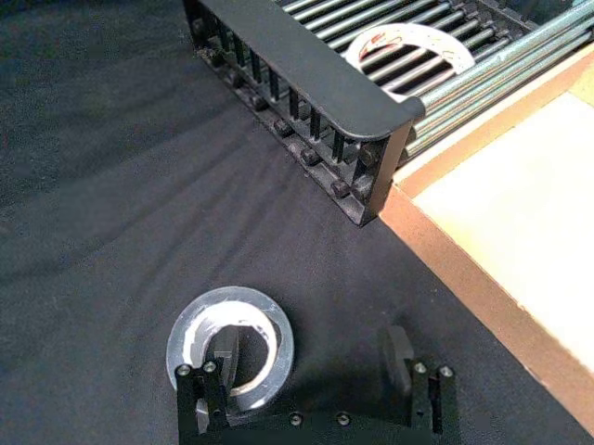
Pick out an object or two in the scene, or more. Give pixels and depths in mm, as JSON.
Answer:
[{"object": "brown box", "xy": [517, 211], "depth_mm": 226}, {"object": "white tape", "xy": [408, 31], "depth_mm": 287}, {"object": "silver tape", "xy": [187, 338], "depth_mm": 174}]

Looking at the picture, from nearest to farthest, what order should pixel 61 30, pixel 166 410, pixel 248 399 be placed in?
pixel 248 399 < pixel 166 410 < pixel 61 30

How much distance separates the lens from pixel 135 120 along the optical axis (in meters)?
0.27

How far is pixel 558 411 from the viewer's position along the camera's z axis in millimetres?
173

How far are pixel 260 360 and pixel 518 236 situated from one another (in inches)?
6.55

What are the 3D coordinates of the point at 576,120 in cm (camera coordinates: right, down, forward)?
(20.1, -7.8, 26.3)

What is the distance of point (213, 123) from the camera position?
0.885ft

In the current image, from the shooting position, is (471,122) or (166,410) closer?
(166,410)

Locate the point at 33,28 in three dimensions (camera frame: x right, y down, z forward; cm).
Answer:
(-24.6, -18.5, 33.6)

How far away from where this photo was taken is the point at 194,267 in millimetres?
214

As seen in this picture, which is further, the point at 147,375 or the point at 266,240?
the point at 266,240

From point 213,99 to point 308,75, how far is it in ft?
0.47

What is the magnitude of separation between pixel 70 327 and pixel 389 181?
18.9 centimetres

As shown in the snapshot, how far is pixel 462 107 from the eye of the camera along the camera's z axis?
0.20 metres

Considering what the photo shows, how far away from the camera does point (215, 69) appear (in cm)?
29.6

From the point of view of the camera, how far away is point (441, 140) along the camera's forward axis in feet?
0.68

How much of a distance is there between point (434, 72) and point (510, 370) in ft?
0.70

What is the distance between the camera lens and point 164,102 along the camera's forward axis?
28.2cm
